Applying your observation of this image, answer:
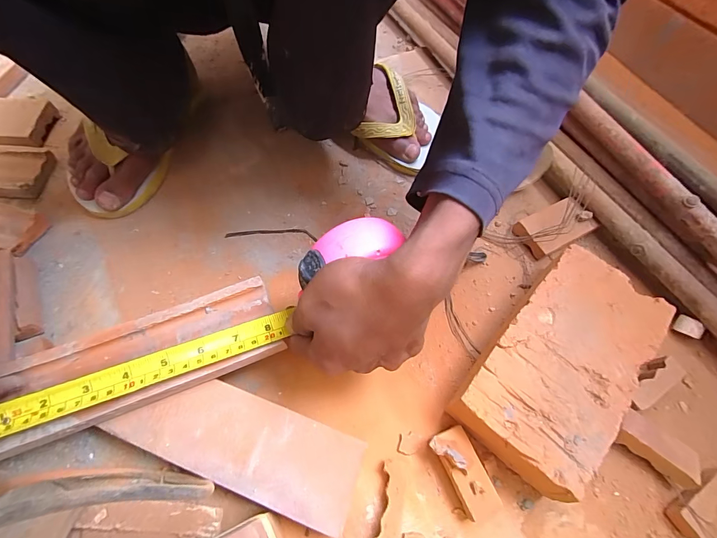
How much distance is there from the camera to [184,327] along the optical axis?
27.6 centimetres

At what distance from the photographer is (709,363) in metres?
0.335

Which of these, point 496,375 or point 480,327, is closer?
point 496,375

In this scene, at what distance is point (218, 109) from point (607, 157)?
0.466 metres

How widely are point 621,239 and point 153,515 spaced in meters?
0.484

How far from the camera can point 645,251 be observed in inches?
13.50

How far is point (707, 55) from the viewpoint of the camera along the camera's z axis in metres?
0.435

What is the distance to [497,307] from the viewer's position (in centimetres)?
35.2

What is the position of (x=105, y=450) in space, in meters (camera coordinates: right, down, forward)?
(-0.202, 0.145, 0.283)

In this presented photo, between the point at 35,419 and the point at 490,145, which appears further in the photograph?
the point at 35,419

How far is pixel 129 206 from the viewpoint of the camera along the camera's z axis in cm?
38.0

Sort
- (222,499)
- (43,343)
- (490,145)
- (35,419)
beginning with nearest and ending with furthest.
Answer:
1. (490,145)
2. (35,419)
3. (222,499)
4. (43,343)

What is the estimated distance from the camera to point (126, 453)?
0.931 ft

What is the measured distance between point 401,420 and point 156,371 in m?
0.195

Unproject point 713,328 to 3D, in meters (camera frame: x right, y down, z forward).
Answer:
(0.322, 0.054, 0.321)

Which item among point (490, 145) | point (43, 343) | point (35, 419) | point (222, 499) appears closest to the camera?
point (490, 145)

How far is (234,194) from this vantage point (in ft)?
1.331

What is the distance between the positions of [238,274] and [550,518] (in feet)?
1.112

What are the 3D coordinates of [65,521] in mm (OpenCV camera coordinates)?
(-210, 181, 255)

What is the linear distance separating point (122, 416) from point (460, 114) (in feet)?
1.000

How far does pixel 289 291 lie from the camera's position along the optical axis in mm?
353

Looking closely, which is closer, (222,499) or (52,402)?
(52,402)

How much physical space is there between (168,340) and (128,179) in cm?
20.9
